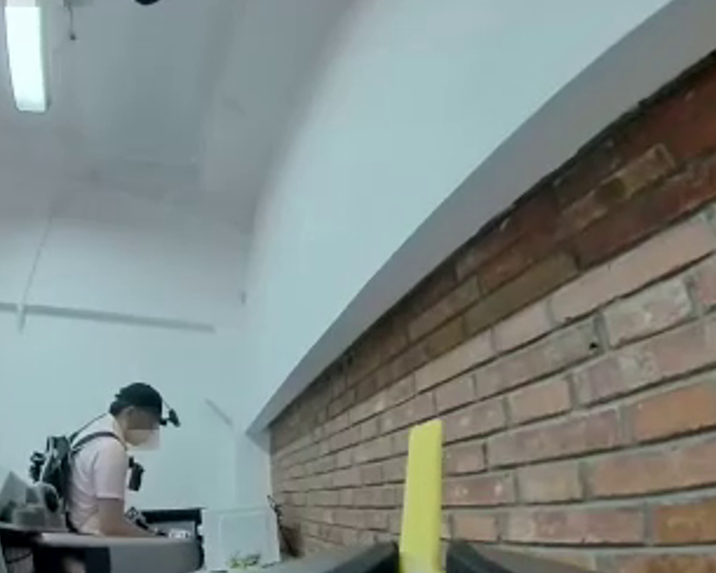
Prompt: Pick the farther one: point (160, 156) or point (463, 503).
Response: point (160, 156)

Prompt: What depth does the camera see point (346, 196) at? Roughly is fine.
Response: 91cm

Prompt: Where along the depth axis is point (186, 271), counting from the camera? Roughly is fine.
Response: 250cm

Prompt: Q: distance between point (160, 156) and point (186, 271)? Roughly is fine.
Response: 85cm

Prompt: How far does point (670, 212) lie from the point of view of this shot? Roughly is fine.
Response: 32cm

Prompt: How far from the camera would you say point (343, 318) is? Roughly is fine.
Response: 82cm

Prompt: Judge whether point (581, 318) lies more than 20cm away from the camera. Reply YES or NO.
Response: YES

